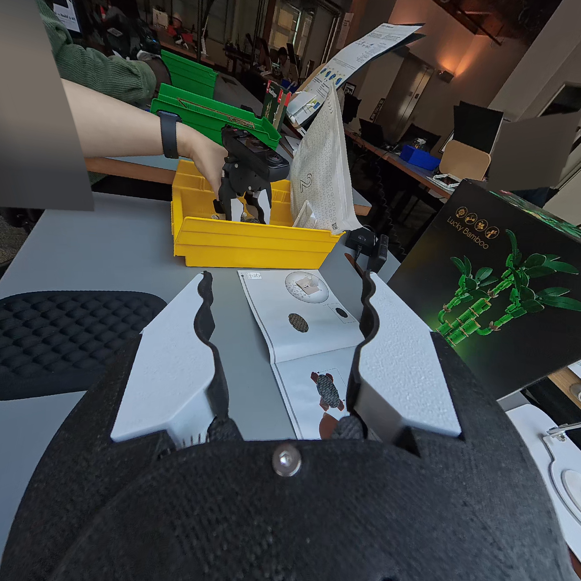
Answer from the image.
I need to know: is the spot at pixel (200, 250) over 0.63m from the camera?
no
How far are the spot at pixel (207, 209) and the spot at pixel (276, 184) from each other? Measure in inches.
6.5
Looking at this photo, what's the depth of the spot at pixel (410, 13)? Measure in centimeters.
462.1
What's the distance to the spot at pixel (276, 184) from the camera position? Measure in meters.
0.563
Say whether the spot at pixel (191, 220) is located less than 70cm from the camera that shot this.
yes
